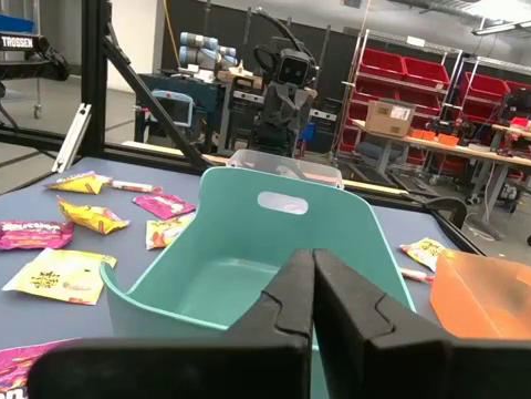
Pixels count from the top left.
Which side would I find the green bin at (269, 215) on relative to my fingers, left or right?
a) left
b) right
a
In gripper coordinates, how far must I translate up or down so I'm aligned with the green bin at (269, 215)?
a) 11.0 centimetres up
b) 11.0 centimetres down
b
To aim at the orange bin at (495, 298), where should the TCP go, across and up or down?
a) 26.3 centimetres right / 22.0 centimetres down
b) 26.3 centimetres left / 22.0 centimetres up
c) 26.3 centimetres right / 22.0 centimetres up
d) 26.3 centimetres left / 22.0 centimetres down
a
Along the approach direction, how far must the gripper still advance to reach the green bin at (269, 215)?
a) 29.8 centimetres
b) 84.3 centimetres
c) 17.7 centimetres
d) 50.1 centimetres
a
